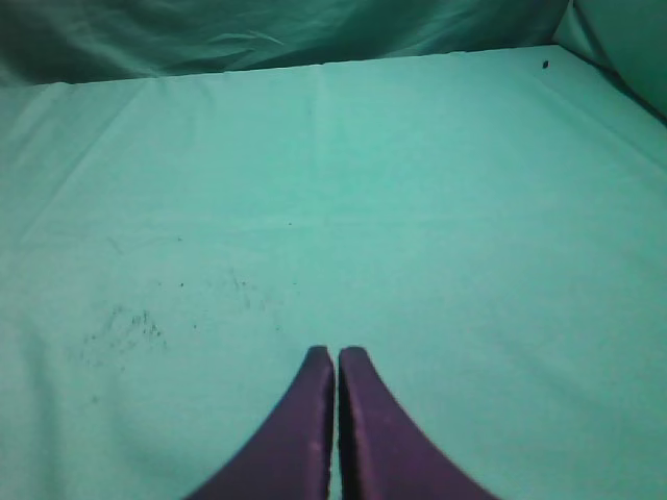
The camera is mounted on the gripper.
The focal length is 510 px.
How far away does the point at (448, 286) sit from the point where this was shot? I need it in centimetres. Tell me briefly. Its depth is about 32.2cm.
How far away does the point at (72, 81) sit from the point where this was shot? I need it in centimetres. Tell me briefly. Its depth is about 73.5cm.
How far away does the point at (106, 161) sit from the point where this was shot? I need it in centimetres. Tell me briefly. Its depth is about 50.8cm.
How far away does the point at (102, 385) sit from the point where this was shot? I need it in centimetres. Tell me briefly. Its depth is about 28.9cm.
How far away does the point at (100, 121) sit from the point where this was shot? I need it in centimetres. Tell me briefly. Its depth is about 59.1cm.
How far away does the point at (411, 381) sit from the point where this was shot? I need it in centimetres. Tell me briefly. Its depth is about 27.0cm.
